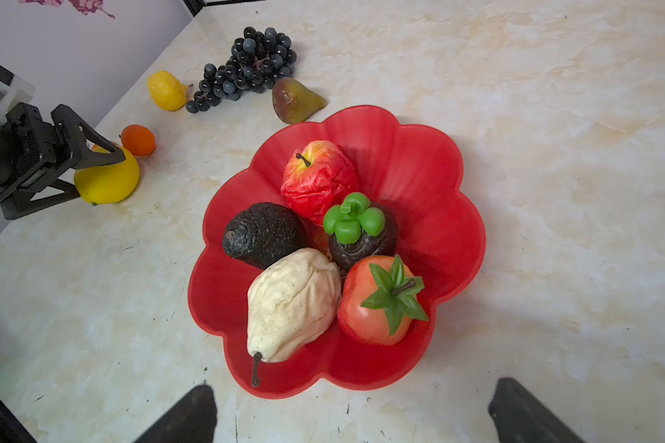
After a quarter turn clockwise of the image, which of the cream pear or the fig lies closer to the right edge? the fig
Suppose the picture is reflected across a vertical line. Would the avocado then sit to the right or left of the tomato at (379, 302)? right
If you index the photo as a matrix with rows counted from the top, does the tomato at (379, 302) sit in an earlier row than the fig? no
Which side of the tomato at (379, 302), right or left from the camera's view, is farther from the avocado for a hand to reach in? right
